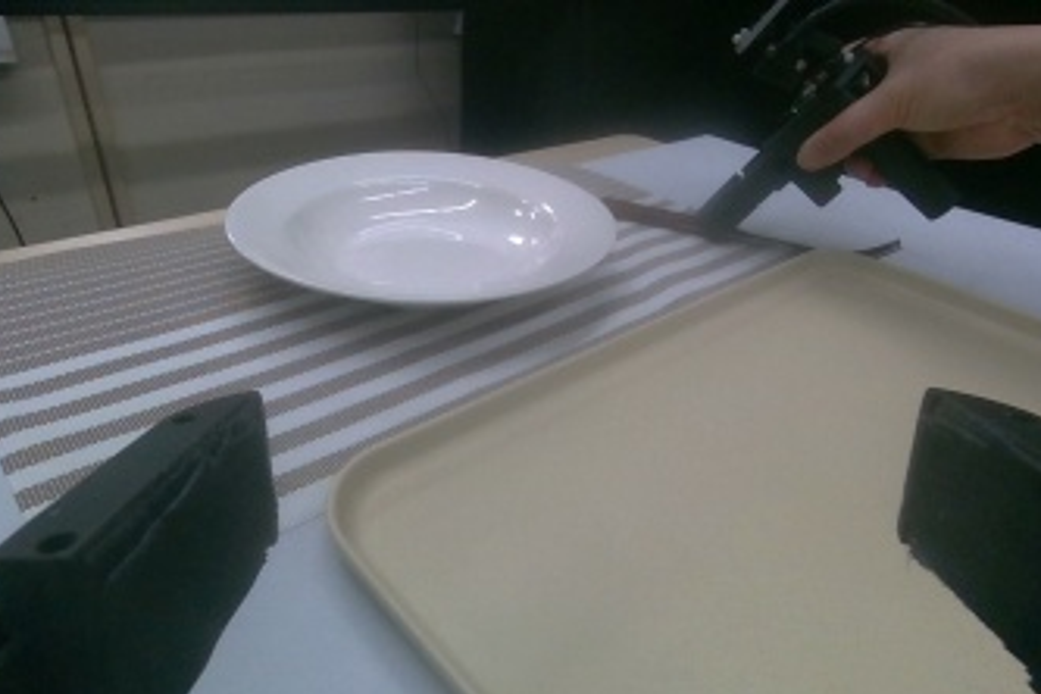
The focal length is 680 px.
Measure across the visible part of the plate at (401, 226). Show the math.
Physical span ≈ 20.9 cm
Opposite edges: (226, 228), (614, 228)
Apparent span = 614 - 226 = 388 px
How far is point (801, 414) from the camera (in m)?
0.30
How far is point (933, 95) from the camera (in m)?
0.36
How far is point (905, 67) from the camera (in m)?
0.37
